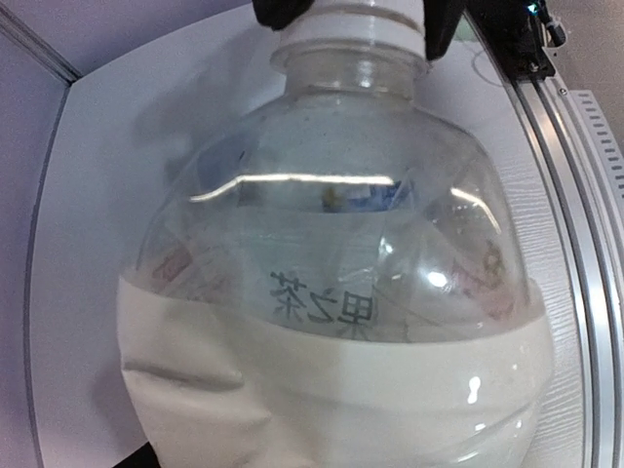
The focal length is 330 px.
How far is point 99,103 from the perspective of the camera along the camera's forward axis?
17.98 inches

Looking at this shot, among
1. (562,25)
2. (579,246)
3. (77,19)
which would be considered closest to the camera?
(579,246)

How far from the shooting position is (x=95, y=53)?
513mm

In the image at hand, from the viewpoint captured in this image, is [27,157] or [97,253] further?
[27,157]

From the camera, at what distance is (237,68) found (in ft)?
1.304

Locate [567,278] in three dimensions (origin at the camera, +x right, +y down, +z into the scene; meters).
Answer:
(0.245, 0.047, 0.246)

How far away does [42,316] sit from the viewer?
36.9cm

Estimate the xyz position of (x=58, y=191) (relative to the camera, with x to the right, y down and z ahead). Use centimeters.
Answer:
(-40.4, -6.0, 42.5)

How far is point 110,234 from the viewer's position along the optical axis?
1.216ft

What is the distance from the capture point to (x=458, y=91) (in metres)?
0.321

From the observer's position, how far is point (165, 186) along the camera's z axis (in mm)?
368

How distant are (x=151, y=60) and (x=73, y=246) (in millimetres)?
314

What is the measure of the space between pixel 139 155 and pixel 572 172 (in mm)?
518

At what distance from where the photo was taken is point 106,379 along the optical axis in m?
0.319

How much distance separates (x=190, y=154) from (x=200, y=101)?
3.14 inches

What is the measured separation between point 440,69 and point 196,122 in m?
0.302

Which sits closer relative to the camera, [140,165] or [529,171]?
[529,171]

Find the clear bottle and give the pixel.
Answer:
(331, 253)
